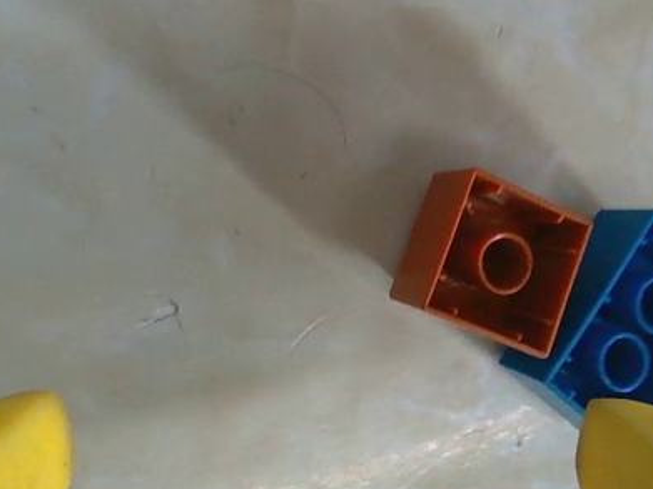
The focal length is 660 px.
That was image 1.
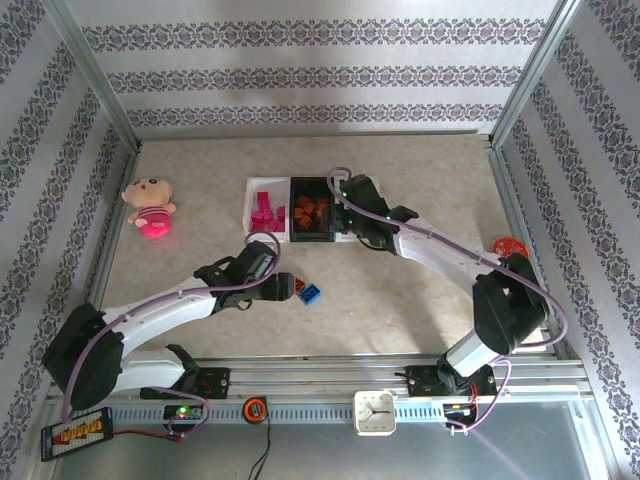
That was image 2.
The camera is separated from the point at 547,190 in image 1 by 6.6in.
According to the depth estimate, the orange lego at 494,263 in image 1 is 5.8in from the camera.
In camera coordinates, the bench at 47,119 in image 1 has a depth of 5.3in.
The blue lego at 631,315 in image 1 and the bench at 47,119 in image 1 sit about 5.3in from each other.
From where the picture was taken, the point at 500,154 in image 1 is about 6.4in away.
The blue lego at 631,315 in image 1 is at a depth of 5.9in.
